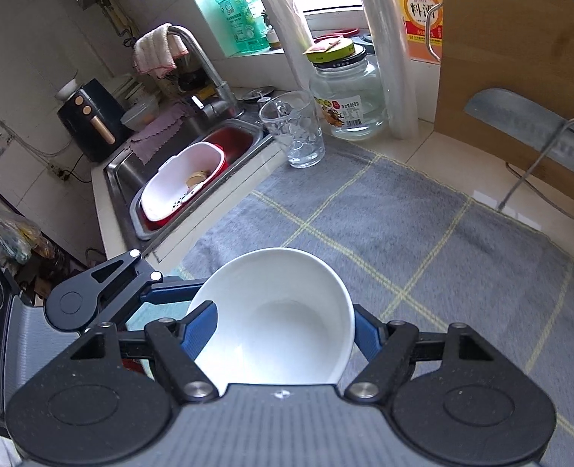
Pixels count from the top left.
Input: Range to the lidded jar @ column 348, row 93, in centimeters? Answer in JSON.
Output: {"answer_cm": 36.3}
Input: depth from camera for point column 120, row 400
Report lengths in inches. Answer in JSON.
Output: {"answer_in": 1.8}
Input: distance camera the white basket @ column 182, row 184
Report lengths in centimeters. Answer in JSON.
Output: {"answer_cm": 63.6}
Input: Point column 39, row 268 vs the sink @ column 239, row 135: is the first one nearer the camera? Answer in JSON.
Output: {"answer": false}
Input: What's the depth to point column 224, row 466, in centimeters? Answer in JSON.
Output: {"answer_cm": 3.4}
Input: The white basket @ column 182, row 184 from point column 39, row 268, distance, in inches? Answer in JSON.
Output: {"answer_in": 61.4}
